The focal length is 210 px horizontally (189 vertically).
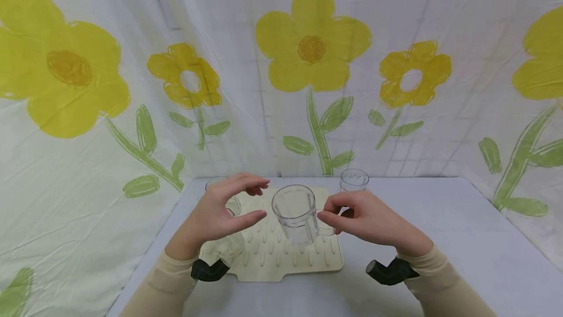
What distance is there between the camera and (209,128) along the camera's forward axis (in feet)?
2.133

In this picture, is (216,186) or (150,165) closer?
(216,186)

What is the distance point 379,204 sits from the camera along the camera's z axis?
331 millimetres

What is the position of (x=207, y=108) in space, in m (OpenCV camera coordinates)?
(-0.215, -0.163, 0.615)

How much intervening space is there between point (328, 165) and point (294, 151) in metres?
0.142

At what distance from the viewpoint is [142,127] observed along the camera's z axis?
53.9cm

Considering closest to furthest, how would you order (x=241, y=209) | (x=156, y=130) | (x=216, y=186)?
(x=216, y=186) < (x=156, y=130) < (x=241, y=209)

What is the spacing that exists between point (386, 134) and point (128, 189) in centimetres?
71.6

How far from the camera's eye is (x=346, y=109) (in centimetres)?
59.4

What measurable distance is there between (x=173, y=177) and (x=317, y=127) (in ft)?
1.612

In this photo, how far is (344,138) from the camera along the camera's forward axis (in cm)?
66.2

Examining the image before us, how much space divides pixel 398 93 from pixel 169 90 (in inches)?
24.33

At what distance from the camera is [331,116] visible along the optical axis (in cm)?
62.2

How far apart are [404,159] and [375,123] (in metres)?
0.201

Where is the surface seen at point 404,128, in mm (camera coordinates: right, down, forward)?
(373, -100, 627)

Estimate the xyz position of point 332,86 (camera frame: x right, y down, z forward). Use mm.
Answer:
(138, -217, 563)

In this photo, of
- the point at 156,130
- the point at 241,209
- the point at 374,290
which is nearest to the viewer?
the point at 374,290

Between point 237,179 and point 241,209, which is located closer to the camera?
point 237,179

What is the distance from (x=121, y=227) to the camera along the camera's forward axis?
1.539 ft

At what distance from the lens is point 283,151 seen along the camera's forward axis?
71.6 centimetres

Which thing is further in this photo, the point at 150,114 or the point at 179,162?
the point at 179,162

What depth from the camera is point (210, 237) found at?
0.329 metres

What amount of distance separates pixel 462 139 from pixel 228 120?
0.721m
